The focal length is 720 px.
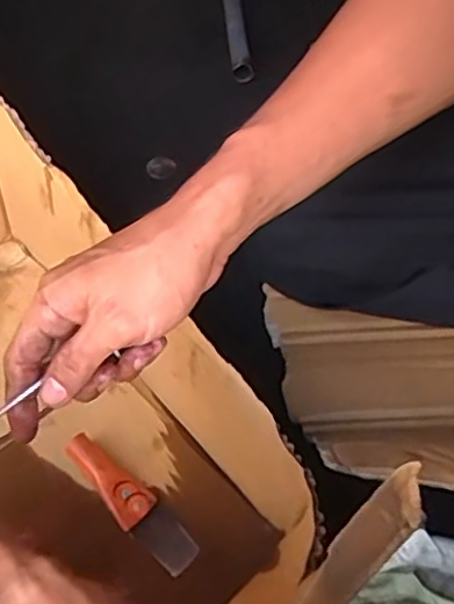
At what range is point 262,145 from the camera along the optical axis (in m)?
0.381

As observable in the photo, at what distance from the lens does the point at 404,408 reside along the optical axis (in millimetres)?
591

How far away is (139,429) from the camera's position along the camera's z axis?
57.9cm

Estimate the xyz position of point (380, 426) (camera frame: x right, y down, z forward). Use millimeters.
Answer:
(119, 97, 571)

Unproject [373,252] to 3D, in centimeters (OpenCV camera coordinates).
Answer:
(11.5, -4.0, 56.5)

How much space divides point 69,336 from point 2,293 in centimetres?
29.5

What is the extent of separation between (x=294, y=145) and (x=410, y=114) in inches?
3.08

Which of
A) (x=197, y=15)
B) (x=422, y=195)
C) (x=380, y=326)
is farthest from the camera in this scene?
(x=197, y=15)

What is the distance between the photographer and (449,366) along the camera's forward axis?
2.093 feet

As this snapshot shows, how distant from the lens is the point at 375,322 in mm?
671

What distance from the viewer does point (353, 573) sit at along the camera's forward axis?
13.33 inches

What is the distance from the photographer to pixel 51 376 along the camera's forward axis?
0.387 metres

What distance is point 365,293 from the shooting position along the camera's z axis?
1.992ft

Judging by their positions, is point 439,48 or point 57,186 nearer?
point 439,48

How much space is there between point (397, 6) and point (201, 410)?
0.311 meters

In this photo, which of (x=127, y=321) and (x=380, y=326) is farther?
(x=380, y=326)

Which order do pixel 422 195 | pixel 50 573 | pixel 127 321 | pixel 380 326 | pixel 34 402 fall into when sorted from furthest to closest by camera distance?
pixel 380 326
pixel 422 195
pixel 34 402
pixel 127 321
pixel 50 573

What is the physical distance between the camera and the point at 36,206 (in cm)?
61.8

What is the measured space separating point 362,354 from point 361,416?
0.078 meters

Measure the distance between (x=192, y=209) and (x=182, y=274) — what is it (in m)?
0.035

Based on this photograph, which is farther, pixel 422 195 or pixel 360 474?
pixel 422 195

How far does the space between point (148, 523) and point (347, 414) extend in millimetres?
177

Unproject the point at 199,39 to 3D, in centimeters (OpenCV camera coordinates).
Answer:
(-4.7, -44.1, 117.9)
